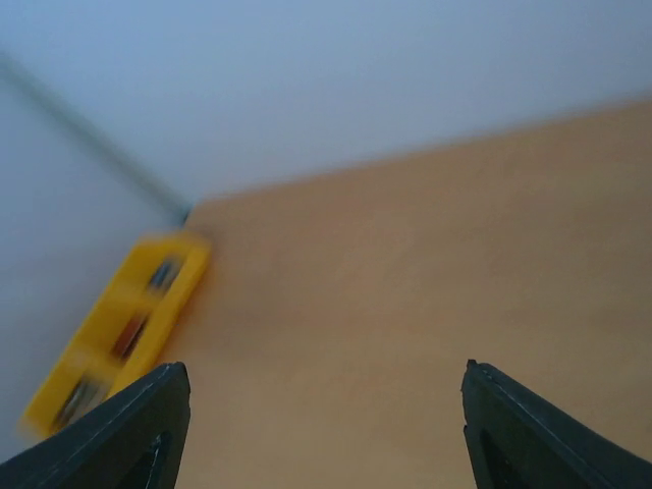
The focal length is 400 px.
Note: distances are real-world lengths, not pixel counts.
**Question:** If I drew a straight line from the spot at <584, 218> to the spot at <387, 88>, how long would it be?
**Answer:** Roughly 0.281m in a straight line.

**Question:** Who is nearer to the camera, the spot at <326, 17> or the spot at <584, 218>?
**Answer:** Pretty sure it's the spot at <584, 218>.

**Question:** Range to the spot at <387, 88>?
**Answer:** Looks like 0.524m.

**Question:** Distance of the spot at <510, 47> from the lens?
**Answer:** It's about 0.437m away.

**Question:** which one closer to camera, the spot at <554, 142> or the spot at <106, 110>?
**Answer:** The closer one is the spot at <554, 142>.

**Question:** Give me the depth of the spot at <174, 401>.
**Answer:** Depth: 0.086m.

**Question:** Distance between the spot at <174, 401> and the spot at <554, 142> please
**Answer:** Roughly 0.516m.

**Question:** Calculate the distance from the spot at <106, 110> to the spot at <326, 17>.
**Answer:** Roughly 0.475m.

